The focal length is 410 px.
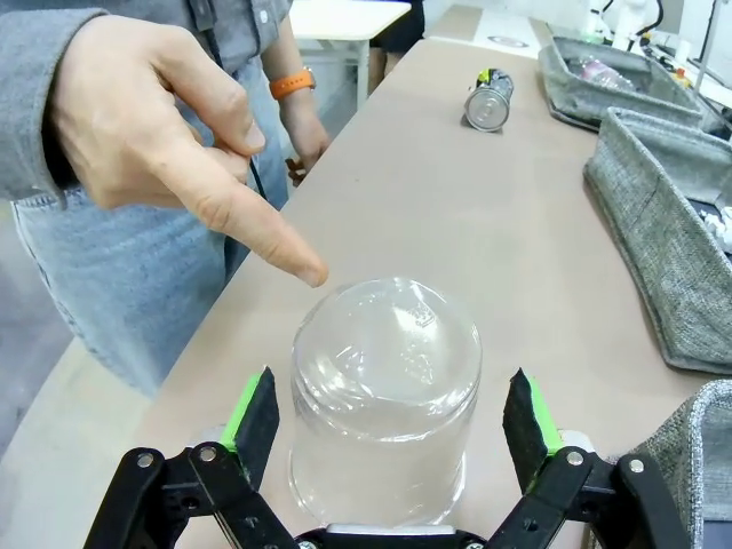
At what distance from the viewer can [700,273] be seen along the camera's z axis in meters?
0.225

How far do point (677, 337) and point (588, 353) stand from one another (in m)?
0.078

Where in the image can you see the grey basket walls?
(659, 229)

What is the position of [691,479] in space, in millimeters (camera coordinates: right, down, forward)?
(137, 81, 118)

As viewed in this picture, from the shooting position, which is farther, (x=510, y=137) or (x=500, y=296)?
(x=510, y=137)

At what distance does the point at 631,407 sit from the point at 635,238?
17.0 centimetres

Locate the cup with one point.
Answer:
(384,389)

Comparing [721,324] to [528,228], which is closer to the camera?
[721,324]

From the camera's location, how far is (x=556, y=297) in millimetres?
307

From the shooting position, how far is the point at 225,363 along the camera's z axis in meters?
0.259

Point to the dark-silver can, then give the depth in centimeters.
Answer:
(490, 101), 50.1 centimeters

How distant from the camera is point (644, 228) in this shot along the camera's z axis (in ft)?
1.006

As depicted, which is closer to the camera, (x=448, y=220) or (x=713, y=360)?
(x=713, y=360)

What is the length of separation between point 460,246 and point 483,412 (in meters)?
0.163

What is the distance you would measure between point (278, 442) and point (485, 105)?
488mm

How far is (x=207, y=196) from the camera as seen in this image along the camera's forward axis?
0.143 meters

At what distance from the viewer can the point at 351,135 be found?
53.5cm

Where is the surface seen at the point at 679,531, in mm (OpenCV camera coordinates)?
(72, 56, 61)

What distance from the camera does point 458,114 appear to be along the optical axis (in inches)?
23.61

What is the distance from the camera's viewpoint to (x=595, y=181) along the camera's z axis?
1.338 ft
